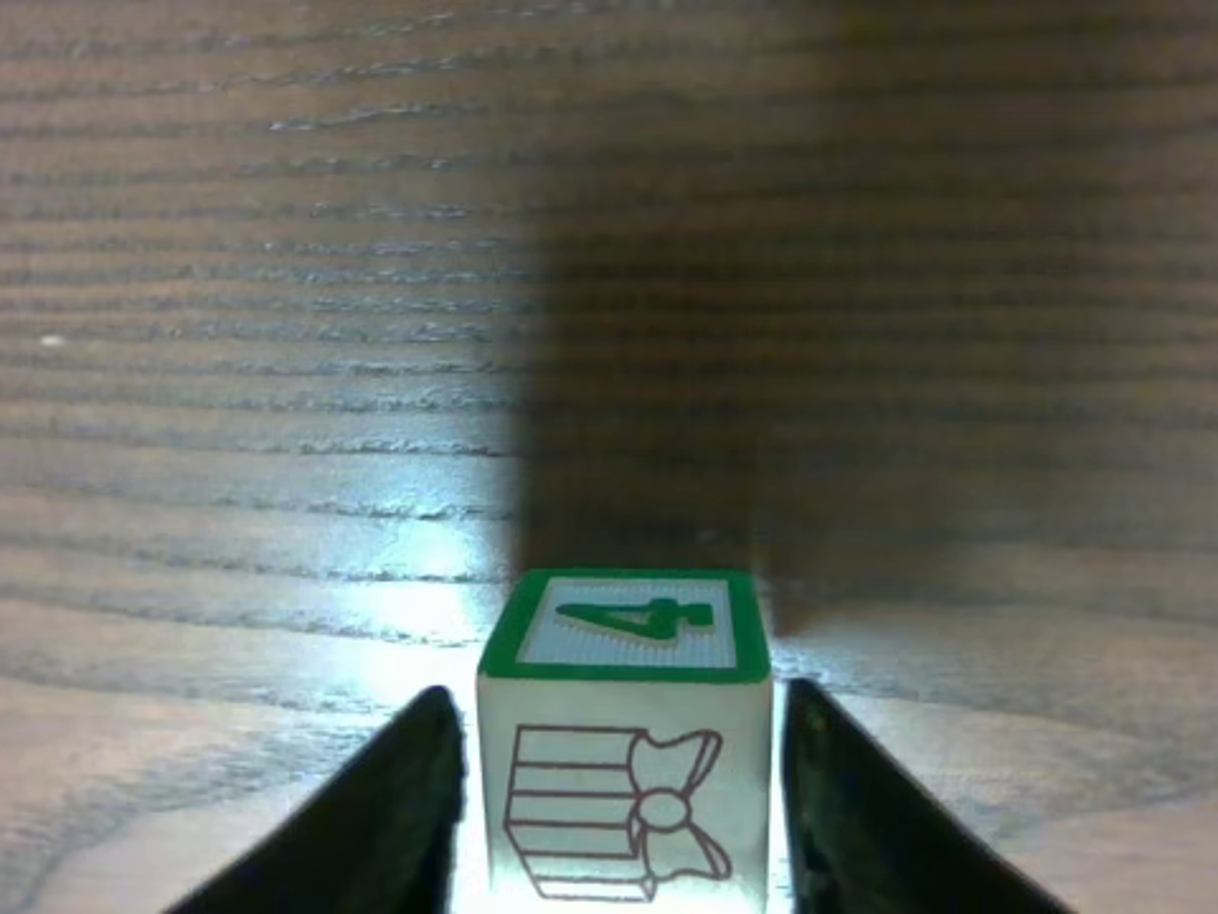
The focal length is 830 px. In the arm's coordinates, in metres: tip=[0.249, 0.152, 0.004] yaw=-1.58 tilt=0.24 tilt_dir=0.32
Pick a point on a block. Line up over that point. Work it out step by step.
Block: at (622, 668)
Going straight down, the gripper lands at: (604, 755)
Error right in the image ≈ 0.002 m
Error up in the image ≈ 0.015 m
Image right, in the arm's axes = (cos(yaw), sin(yaw)) = (cos(-1.58), sin(-1.58)) = (-0.009, -1.000)
Image up, in the arm's axes = (-sin(yaw), cos(yaw)) = (1.000, -0.009)
Move = error right × image right + error up × image up = 0.002 × (-0.009, -1.000) + 0.015 × (1.000, -0.009) = (0.015, -0.002) m
New position = tip + move = (0.249, 0.152) + (0.015, -0.002) = (0.264, 0.150) m
Distance to move = √(0.015² + (-0.002)²) = 0.015 m
Lined up before moving (within 0.02 m)? 0.015 < 0.02, so yes
